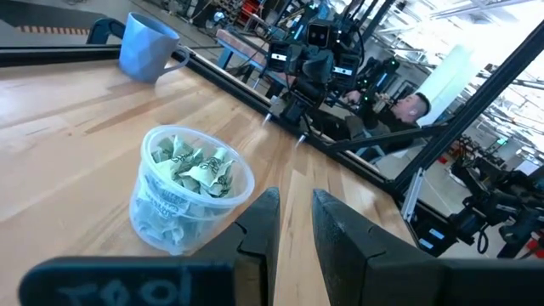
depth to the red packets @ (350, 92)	no red packets visible
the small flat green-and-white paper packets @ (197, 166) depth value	23.9 centimeters
